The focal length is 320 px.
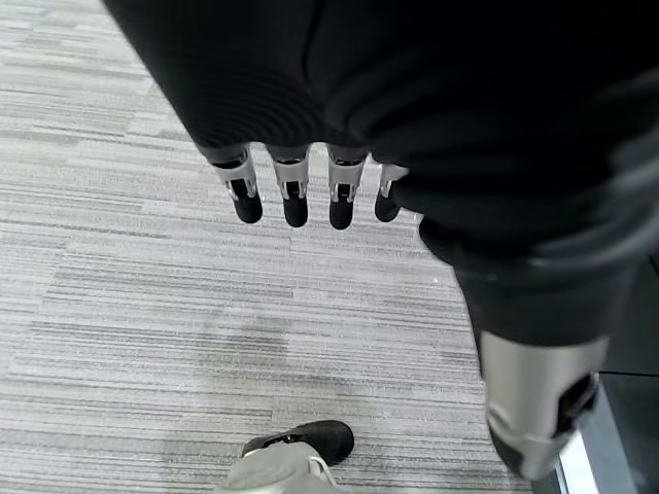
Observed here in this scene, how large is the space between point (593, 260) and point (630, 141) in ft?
0.068

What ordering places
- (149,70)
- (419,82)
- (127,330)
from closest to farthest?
(419,82) < (149,70) < (127,330)

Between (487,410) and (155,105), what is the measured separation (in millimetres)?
1143

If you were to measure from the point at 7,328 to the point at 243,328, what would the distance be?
0.418 m

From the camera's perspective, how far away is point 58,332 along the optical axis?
0.588 m

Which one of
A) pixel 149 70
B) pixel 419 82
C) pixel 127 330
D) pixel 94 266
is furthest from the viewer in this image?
pixel 94 266

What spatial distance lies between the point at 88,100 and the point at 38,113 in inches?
5.04

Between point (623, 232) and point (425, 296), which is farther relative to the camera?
point (425, 296)

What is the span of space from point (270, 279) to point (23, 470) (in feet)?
1.609

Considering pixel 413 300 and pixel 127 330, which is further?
pixel 413 300

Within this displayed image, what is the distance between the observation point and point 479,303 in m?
0.079

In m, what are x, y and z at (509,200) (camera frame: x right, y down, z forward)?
(0.022, -0.009, 0.041)

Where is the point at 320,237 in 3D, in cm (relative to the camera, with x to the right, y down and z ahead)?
(-4.3, -7.0, 77.2)

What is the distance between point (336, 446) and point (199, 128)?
0.589m

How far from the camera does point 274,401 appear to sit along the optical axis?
22.92 inches

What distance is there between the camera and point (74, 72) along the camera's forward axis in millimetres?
979

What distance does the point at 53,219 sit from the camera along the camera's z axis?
70.7cm

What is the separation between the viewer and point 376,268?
2.458ft

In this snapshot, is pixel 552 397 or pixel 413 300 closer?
pixel 552 397

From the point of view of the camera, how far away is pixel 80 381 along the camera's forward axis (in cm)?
55.4

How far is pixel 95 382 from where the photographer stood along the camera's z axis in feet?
1.824

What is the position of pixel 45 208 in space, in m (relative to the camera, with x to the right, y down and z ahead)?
(-0.659, -0.131, 0.718)

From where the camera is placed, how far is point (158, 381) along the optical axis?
571 mm
